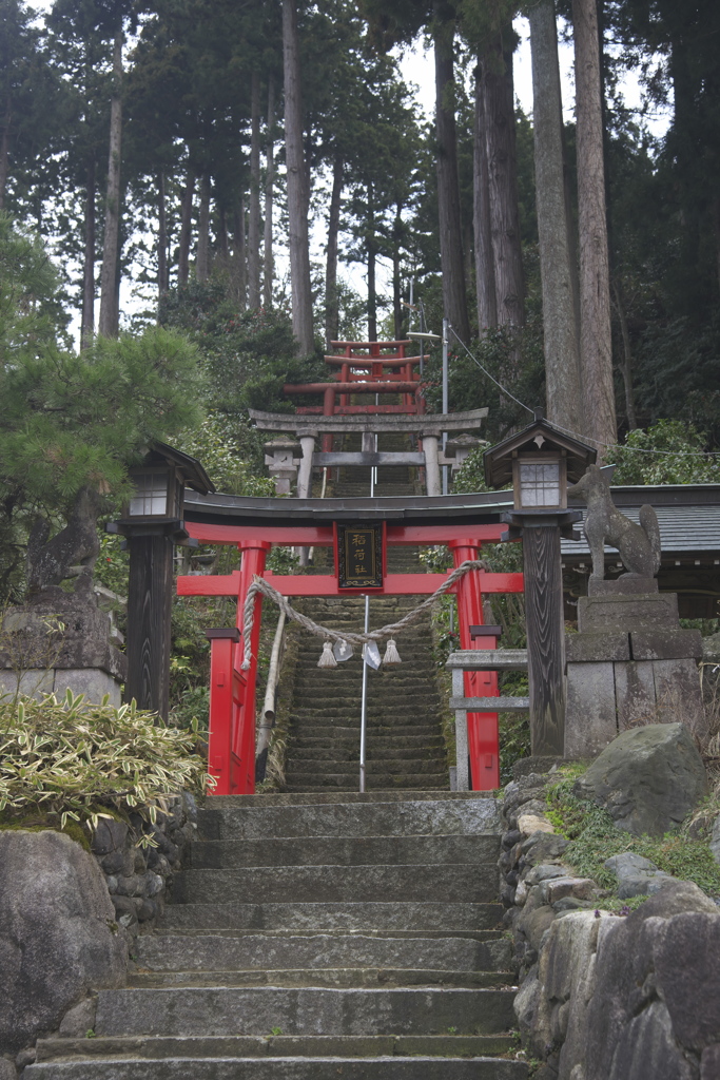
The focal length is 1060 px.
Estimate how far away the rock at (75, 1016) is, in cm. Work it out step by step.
Endpoints: (85, 998), (85, 1036)
Real size ≈ 16.1 cm
Apparent size = 1036 − 998 = 38 px
Depth = focal length × real size ÷ apparent size = 1060 × 16.1 ÷ 38 = 449.1 cm
